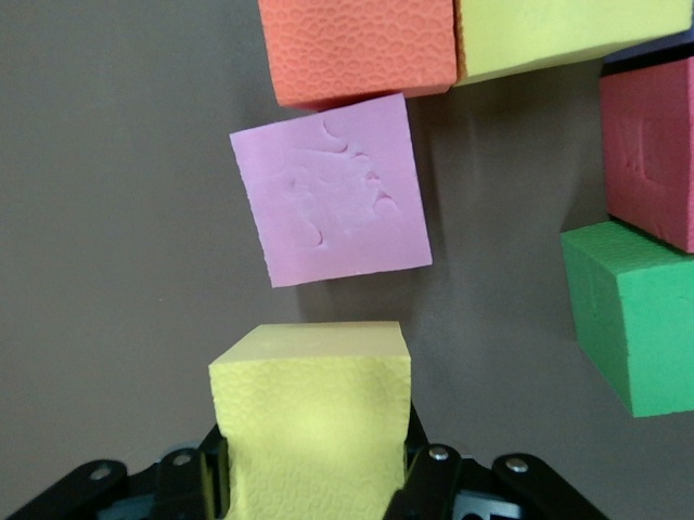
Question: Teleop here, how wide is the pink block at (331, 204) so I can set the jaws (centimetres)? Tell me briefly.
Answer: In reality, the pink block at (331, 204) is 6.1 centimetres wide.

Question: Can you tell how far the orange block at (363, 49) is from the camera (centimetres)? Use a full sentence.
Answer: The orange block at (363, 49) appears at a camera distance of 13.2 centimetres.

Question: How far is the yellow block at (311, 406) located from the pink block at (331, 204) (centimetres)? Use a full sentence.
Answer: The segment joining the yellow block at (311, 406) and the pink block at (331, 204) has a length of 7.0 centimetres.

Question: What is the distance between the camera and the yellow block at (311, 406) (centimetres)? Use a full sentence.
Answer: Relative to the camera, the yellow block at (311, 406) sits at a depth of 12.2 centimetres.

